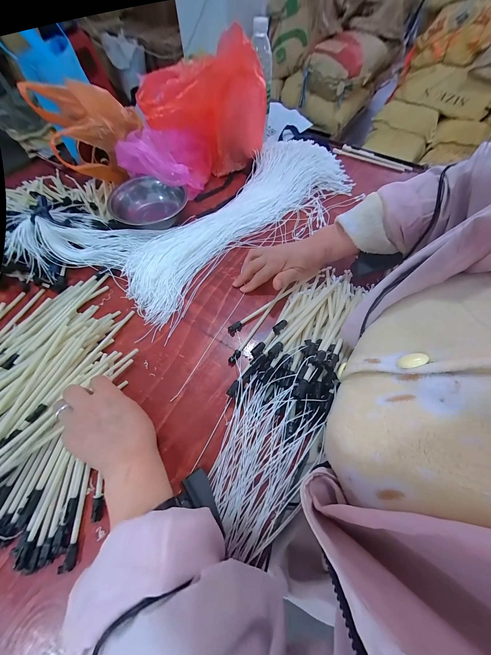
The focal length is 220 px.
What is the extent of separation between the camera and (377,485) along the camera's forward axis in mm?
147

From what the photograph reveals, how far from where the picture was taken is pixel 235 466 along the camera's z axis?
280mm

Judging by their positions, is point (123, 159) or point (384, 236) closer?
point (384, 236)

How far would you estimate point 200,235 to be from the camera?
0.452 metres

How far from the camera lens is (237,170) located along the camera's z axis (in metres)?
0.571

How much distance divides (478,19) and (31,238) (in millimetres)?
2733

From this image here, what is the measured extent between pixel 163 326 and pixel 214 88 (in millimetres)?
513

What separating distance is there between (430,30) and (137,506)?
2.950m

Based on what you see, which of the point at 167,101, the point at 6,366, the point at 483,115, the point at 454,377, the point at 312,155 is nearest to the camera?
the point at 454,377

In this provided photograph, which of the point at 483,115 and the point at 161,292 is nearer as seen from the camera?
the point at 161,292

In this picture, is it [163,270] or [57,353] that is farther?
[163,270]

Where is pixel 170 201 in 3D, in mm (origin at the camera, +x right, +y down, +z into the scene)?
(-176, -294, 515)

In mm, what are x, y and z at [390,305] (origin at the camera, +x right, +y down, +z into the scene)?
(155, -24, 236)

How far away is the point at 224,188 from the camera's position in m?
0.557

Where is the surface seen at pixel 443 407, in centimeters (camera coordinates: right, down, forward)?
(13.2, 5.3, 14.6)

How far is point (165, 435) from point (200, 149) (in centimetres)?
64.2

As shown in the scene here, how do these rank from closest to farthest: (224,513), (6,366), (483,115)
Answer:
(224,513)
(6,366)
(483,115)

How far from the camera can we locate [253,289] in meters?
0.402

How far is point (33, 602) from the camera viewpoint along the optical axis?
228mm

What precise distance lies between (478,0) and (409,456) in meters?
2.768

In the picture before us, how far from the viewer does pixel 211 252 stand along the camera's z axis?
452mm

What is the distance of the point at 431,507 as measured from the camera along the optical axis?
0.398 feet

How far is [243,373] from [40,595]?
31.1 centimetres
